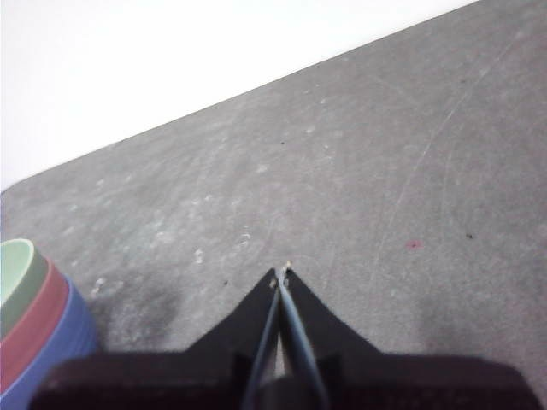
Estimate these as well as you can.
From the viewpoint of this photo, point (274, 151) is 49.9 cm away.
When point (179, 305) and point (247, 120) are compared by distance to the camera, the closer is point (179, 305).
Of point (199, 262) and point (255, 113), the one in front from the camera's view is point (199, 262).
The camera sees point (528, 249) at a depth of 24.1 cm.
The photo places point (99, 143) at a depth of 87.0 cm.
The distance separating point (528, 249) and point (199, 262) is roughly 27.0 cm.
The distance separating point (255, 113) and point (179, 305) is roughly 39.5 cm.
